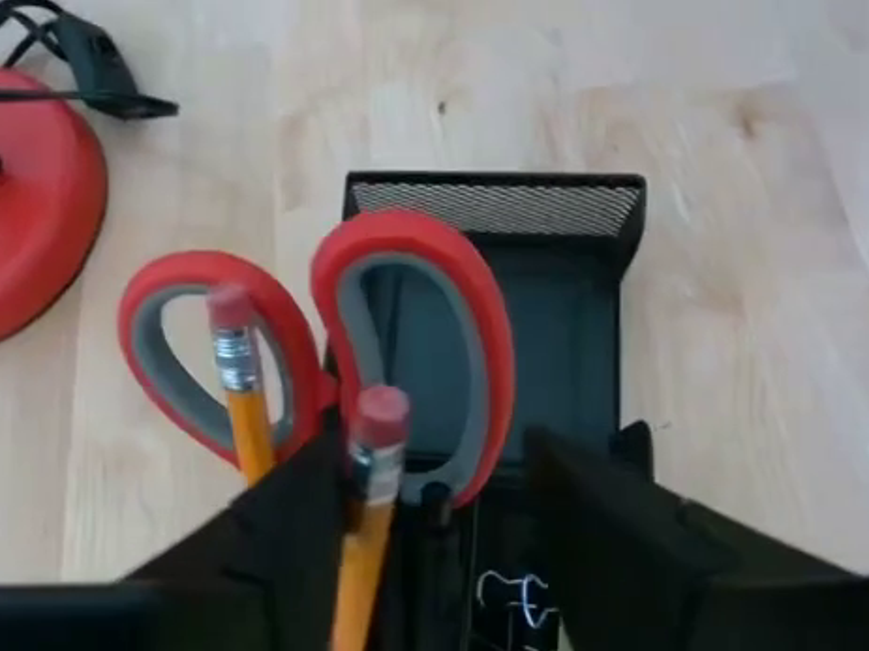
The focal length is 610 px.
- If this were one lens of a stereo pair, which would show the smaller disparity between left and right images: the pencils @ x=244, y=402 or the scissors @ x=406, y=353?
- the scissors
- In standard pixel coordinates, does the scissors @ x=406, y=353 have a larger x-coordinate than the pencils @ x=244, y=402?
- yes
